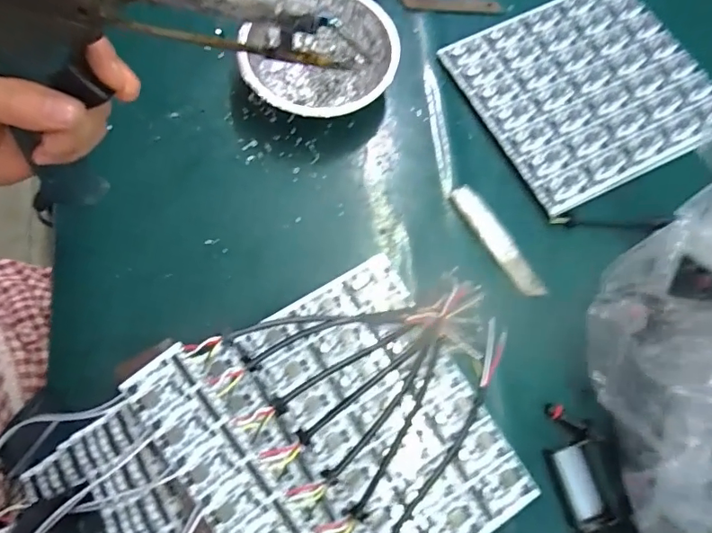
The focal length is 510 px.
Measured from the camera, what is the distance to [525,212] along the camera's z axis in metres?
0.421

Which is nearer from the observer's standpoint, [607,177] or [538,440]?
[538,440]

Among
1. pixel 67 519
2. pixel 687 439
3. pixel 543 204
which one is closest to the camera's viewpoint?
pixel 67 519

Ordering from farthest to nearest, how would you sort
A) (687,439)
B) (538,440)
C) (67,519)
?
(538,440)
(687,439)
(67,519)

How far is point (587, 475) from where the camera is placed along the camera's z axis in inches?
14.80

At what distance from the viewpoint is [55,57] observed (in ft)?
0.709

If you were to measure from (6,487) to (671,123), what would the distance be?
58.7 cm

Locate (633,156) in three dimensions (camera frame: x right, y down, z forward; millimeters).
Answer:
(230, -93, 433)

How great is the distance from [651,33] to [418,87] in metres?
0.219

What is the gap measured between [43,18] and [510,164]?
13.68 inches

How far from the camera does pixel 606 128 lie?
17.27 inches

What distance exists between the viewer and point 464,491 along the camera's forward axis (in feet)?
1.046

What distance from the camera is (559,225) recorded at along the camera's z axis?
1.382ft

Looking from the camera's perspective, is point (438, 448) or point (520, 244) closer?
point (438, 448)

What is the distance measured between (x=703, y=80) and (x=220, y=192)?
1.410ft

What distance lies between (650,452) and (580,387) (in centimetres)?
6.5

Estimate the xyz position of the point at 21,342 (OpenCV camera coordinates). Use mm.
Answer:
(-275, 61, 401)

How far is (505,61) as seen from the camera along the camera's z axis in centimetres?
45.1

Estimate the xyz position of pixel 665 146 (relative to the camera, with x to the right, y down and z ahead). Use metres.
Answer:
(0.260, -0.103, 0.439)

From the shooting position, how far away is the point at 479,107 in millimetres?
439

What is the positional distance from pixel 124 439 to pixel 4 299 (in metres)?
0.228

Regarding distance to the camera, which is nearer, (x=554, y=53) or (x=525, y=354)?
(x=525, y=354)

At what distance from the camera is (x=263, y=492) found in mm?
282
